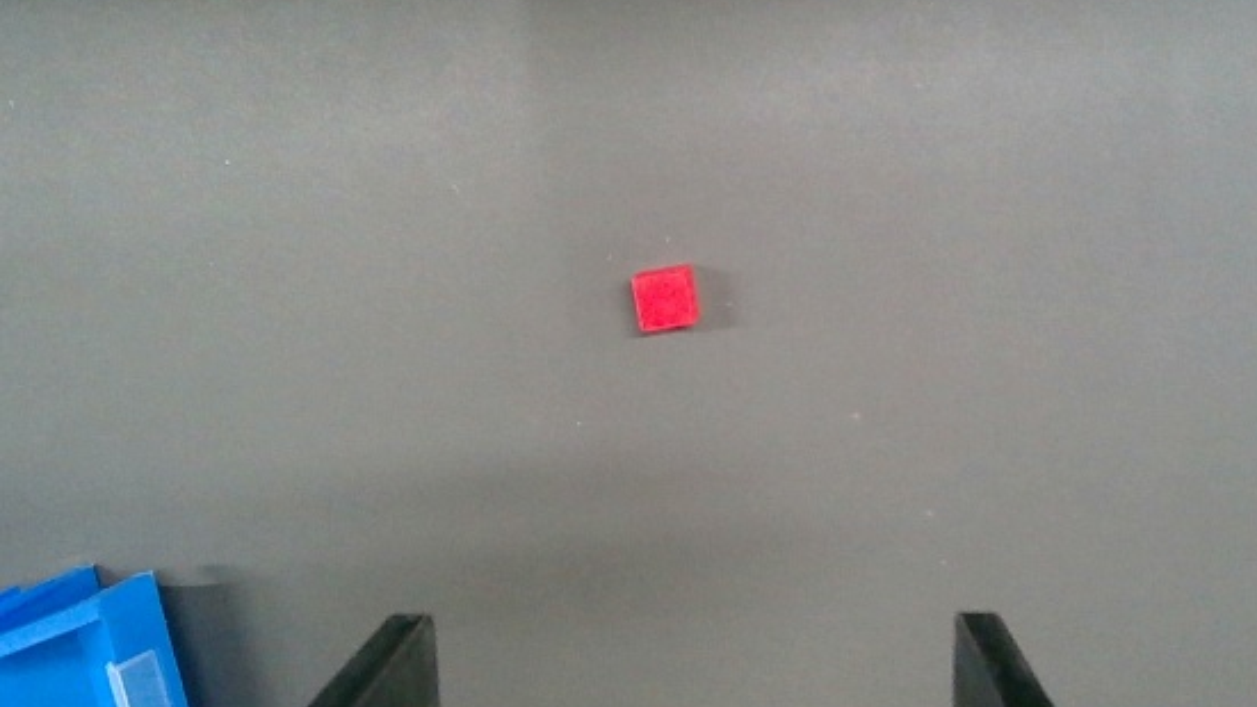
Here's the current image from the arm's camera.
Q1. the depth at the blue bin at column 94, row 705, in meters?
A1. Roughly 0.593m.

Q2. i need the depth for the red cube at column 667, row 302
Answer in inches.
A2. The camera is 22.9in from the red cube at column 667, row 302.

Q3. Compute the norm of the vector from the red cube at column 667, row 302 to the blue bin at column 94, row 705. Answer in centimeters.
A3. I'd say 47.6cm.

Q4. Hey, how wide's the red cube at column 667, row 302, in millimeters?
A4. Looks like 41mm.

